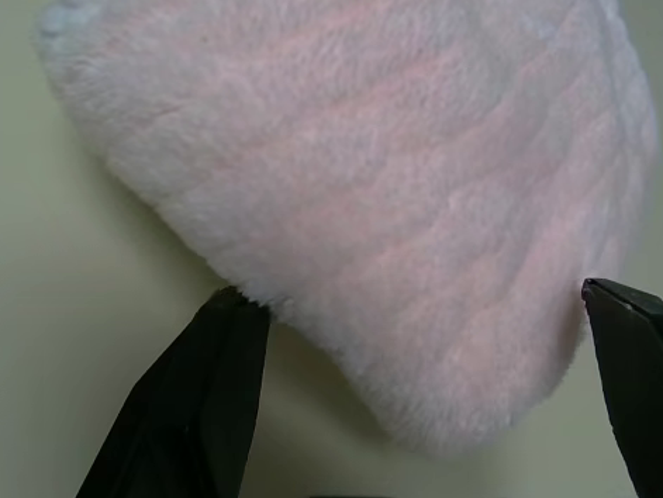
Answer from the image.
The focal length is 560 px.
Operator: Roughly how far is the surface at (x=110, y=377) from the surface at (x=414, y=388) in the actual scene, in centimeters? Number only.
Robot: 7.8
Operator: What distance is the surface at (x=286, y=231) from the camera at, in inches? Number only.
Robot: 3.9
